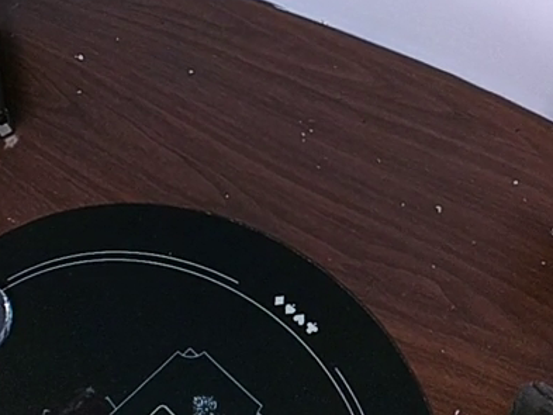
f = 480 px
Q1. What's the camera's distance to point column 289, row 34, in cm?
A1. 50.2 centimeters

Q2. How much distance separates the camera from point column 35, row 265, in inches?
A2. 14.7 inches

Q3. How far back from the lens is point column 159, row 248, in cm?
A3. 38.1 centimeters

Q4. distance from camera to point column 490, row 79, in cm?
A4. 45.4 centimeters

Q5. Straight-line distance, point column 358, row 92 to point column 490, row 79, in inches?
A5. 5.7 inches

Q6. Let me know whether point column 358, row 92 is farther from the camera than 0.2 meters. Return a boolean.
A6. True

